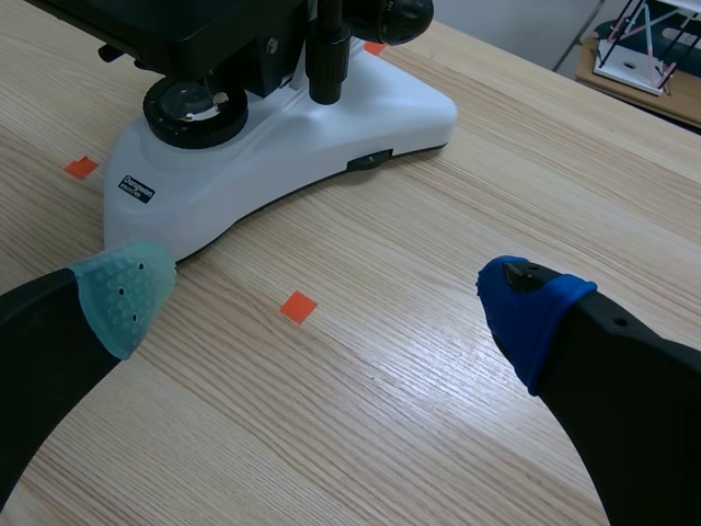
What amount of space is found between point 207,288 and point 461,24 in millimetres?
1378

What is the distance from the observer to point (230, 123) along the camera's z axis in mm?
269

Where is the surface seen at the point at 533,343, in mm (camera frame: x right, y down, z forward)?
(40, 19, 96)

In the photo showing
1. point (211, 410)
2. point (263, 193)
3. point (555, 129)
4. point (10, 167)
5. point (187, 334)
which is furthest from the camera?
point (555, 129)

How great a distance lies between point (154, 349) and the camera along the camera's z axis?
27.9cm

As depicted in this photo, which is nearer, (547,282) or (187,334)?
(547,282)

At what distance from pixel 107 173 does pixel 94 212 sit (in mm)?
63

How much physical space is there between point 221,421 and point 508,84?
1.381 feet

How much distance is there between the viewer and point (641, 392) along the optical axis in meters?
0.069

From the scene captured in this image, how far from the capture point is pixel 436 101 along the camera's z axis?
14.11 inches

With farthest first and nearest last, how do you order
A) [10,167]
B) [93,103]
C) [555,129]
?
[555,129] > [93,103] > [10,167]

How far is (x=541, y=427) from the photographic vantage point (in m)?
0.280

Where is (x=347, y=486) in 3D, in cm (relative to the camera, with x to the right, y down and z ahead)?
(-0.6, 13.3, 25.1)

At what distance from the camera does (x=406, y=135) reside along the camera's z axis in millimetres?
352

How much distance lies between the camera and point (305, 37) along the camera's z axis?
26.9 centimetres

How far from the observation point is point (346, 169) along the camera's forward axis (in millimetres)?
348

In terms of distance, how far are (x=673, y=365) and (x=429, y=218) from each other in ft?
0.968

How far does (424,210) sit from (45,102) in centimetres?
34.6

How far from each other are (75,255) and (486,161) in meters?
0.345

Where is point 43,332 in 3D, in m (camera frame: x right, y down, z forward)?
(-0.058, 0.013, 0.079)

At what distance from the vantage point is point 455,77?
1.473ft

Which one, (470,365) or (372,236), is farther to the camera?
(372,236)

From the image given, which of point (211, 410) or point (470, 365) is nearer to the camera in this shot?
point (211, 410)
